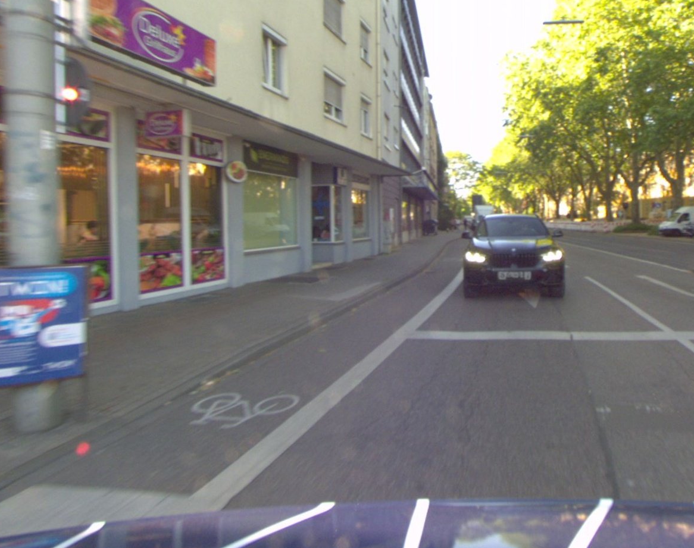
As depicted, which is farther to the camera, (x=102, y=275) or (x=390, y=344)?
(x=102, y=275)

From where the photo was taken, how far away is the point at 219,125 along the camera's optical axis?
9369 millimetres

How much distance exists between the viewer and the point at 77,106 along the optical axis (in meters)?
4.42

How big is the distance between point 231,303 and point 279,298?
92 cm

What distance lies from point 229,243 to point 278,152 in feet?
9.73

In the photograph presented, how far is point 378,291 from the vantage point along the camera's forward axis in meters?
12.1

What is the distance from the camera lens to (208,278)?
36.2ft

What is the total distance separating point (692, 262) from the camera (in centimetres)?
1837

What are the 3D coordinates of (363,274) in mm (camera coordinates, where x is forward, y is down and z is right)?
(15471, -4, 580)

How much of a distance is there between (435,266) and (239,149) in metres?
9.88

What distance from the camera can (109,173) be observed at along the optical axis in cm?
861

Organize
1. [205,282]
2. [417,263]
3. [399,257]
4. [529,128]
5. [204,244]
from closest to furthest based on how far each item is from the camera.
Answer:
[205,282], [204,244], [417,263], [399,257], [529,128]

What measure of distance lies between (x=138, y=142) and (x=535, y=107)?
57406 millimetres

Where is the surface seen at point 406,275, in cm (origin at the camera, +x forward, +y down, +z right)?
(1554, 2, 181)

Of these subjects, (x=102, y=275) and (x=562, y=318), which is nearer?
(x=102, y=275)

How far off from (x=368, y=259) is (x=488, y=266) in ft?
33.5

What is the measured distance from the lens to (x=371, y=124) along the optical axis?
2019 centimetres

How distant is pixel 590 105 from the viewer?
43095 mm

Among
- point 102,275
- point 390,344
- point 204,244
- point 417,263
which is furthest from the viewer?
point 417,263

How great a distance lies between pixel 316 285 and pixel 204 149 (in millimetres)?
4056

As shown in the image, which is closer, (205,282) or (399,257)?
(205,282)

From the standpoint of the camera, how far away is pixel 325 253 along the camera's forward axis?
17308mm

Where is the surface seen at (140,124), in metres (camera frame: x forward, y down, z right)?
(8.50, -2.26, -3.02)
